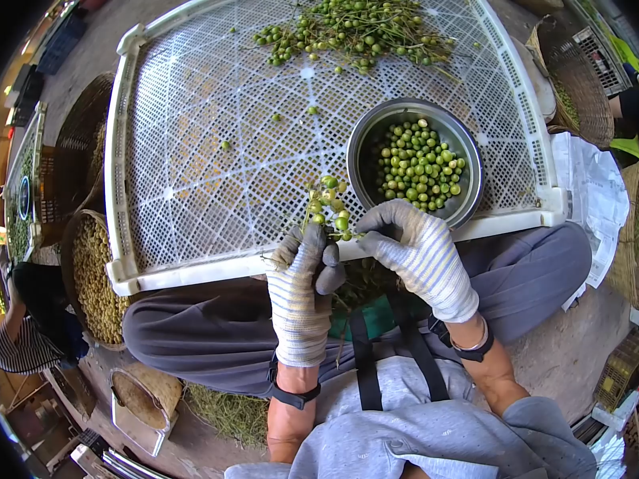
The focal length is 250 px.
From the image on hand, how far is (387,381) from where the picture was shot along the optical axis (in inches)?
12.04

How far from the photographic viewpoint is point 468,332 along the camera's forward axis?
0.231m

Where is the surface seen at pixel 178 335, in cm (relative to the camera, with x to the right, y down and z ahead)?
(-21.3, 14.0, 30.3)

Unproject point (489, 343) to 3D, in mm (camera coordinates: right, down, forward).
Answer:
(225, 137, 247)

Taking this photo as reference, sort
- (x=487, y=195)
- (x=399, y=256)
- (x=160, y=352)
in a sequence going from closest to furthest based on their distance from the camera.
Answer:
(x=399, y=256), (x=160, y=352), (x=487, y=195)

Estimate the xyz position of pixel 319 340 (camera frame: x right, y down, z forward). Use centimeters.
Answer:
(-0.1, 10.9, 24.8)

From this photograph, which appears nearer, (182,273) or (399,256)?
(399,256)

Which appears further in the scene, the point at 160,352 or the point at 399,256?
the point at 160,352

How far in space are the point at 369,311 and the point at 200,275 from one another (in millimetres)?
356

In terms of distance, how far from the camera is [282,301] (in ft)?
0.764

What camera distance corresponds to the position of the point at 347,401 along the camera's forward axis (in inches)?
11.99

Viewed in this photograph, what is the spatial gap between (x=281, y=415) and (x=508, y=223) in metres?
0.430

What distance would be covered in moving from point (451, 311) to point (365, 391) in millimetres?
193

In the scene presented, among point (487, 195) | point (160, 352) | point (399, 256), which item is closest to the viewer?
point (399, 256)

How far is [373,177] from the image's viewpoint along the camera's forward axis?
323 mm

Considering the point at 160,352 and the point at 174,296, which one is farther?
the point at 174,296

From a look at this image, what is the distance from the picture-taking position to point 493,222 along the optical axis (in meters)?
0.288

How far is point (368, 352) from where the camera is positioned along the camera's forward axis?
0.363 metres

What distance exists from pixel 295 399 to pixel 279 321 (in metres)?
0.119

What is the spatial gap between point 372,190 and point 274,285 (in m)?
0.183

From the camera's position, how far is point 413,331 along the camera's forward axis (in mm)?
385

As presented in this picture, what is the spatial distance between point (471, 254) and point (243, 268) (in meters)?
0.453

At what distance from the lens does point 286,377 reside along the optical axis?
25.9 centimetres
